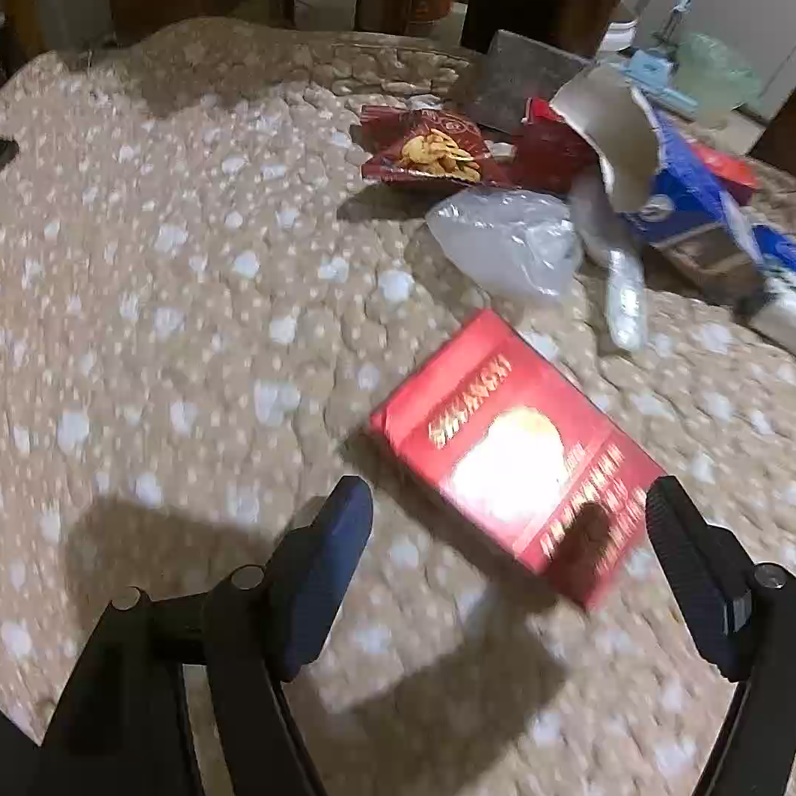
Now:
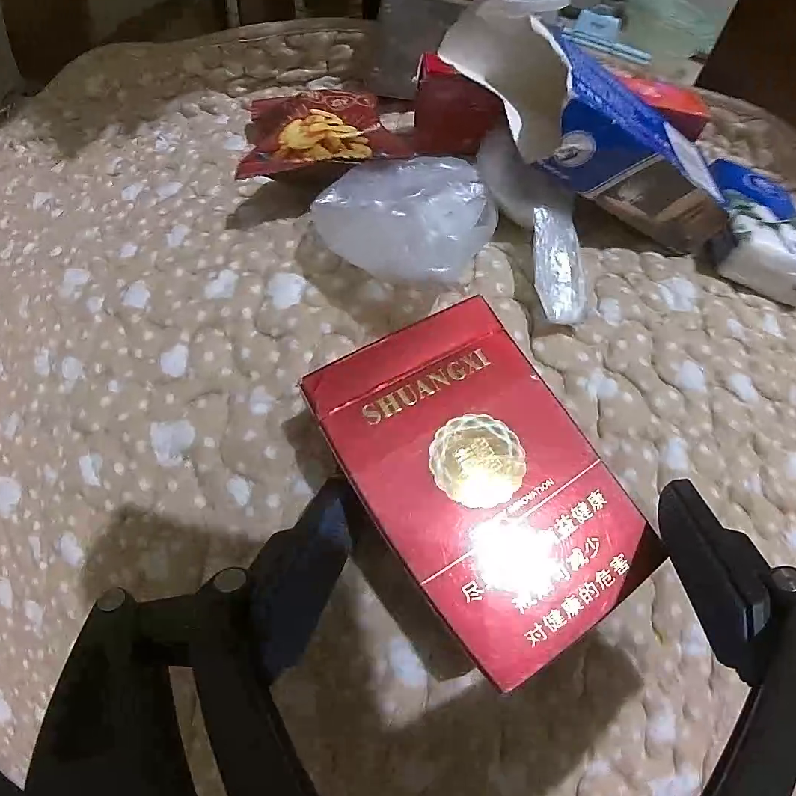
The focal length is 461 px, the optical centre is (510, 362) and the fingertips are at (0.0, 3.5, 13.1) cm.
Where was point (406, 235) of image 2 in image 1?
[522, 259]
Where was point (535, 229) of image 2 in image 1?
[610, 267]
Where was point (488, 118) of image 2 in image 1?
[577, 164]
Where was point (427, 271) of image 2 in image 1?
[534, 291]
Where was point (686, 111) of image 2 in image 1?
[738, 181]
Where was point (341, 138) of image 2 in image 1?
[457, 160]
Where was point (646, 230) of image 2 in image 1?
[696, 280]
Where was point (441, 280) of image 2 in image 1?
[540, 299]
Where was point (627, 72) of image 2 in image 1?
[688, 131]
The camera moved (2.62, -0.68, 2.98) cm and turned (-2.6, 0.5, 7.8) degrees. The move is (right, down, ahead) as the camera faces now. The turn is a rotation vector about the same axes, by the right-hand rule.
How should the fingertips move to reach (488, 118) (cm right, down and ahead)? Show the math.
In image 1: (577, 164)
Lens distortion: too large to triangulate
Depth ≈ 15.7 cm
Right of the camera ≈ -0.8 cm
Down from the camera ≈ -9.2 cm
Offset = (right, down, depth) − fingertips = (-0.8, -9.2, 15.7) − (0.0, 3.5, 13.1) = (-0.8, -12.7, 2.6) cm
If I closed now, would that point be between the fingertips? no
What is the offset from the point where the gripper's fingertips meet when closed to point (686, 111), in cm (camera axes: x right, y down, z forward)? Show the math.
In image 1: (738, 181)
Lens distortion: too large to triangulate
Depth ≈ 18.1 cm
Right of the camera ≈ 8.2 cm
Down from the camera ≈ -11.7 cm
Offset = (right, down, depth) − fingertips = (8.2, -11.7, 18.1) − (0.0, 3.5, 13.1) = (8.2, -15.2, 5.0) cm
If I closed now, would that point be between the fingertips? no
